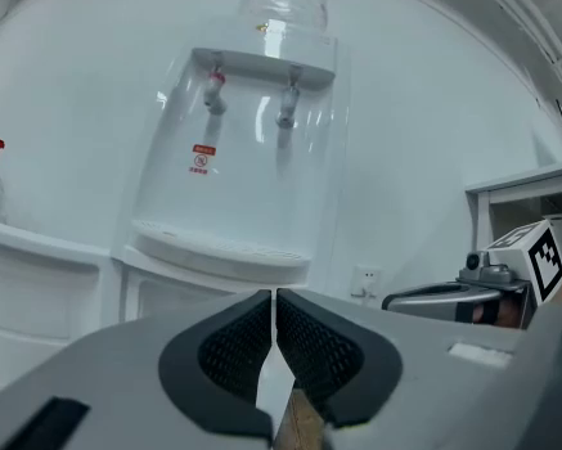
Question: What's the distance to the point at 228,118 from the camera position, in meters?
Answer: 0.264

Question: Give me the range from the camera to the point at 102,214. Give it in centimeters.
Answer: 26.6

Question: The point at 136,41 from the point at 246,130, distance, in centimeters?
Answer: 75.2

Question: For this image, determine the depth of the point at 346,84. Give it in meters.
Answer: 0.253

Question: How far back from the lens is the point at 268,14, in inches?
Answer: 10.9

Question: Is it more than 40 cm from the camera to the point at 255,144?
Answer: Nope

